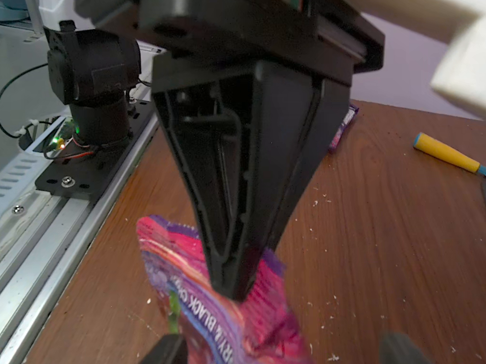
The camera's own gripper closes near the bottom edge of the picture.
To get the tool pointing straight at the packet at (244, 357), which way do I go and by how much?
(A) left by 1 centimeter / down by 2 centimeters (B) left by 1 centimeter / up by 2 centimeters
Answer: A
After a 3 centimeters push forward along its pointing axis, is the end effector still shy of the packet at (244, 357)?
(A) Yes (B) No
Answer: B
